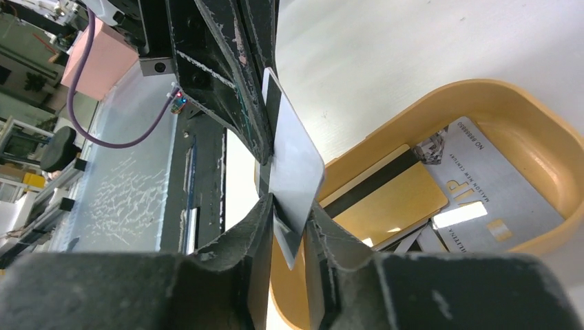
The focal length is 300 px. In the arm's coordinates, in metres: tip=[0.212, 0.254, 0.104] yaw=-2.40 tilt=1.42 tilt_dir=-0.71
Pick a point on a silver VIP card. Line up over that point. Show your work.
Silver VIP card: at (497, 213)
Going straight down, the gripper lands at: (287, 199)
Error right in the picture ≈ 0.084 m
Error up in the picture ≈ -0.001 m
Picture right, in the arm's axes = (cos(yaw), sin(yaw)) = (cos(-2.40), sin(-2.40)) = (-0.737, -0.675)
Picture up, in the arm's axes = (-sin(yaw), cos(yaw)) = (0.675, -0.737)
Move = error right × picture right + error up × picture up = 0.084 × (-0.737, -0.675) + (-0.001) × (0.675, -0.737) = (-0.063, -0.056) m
New position = tip + move = (0.212, 0.254) + (-0.063, -0.056) = (0.149, 0.198) m
Distance to move = √((-0.063)² + (-0.056)²) = 0.084 m
Lined up before moving (within 0.02 m)? 0.084 ≥ 0.02, so no
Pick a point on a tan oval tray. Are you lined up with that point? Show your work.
Tan oval tray: at (529, 134)
Going straight down, the gripper lands at: (287, 199)
Error right in the picture ≈ 0.112 m
Error up in the picture ≈ 0.041 m
Picture right, in the arm's axes = (cos(yaw), sin(yaw)) = (cos(-2.40), sin(-2.40)) = (-0.737, -0.675)
Picture up, in the arm's axes = (-sin(yaw), cos(yaw)) = (0.675, -0.737)
Move = error right × picture right + error up × picture up = 0.112 × (-0.737, -0.675) + 0.041 × (0.675, -0.737) = (-0.055, -0.106) m
New position = tip + move = (0.212, 0.254) + (-0.055, -0.106) = (0.157, 0.148) m
Distance to move = √((-0.055)² + (-0.106)²) = 0.119 m
Lined up (within 0.02 m)? 0.119 ≥ 0.02, so no
